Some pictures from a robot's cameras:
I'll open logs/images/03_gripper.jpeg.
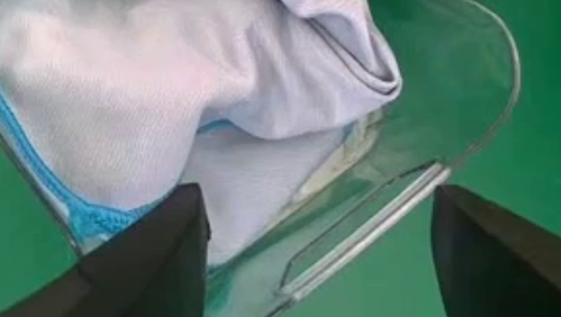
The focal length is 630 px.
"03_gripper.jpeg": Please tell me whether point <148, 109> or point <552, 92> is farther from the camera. point <552, 92>
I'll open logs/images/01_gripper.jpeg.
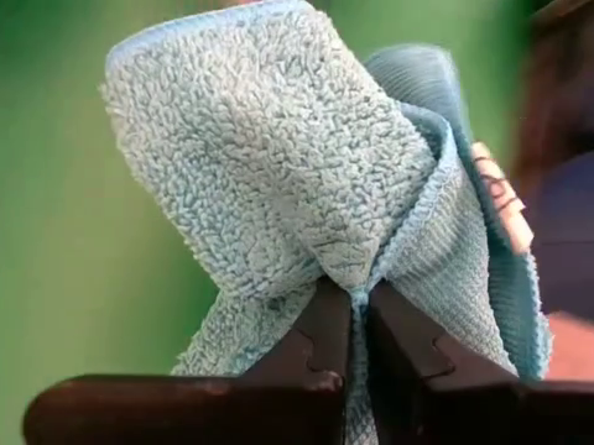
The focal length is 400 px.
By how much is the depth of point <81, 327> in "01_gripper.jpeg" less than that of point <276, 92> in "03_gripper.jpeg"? 7.8 cm
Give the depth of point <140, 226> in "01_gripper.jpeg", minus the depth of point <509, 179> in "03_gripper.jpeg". -16.0 cm
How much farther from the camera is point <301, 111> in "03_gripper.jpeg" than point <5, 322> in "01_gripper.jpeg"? 9.3 cm
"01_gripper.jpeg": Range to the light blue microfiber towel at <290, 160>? around 9.5 cm
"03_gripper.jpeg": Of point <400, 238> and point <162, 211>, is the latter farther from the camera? no
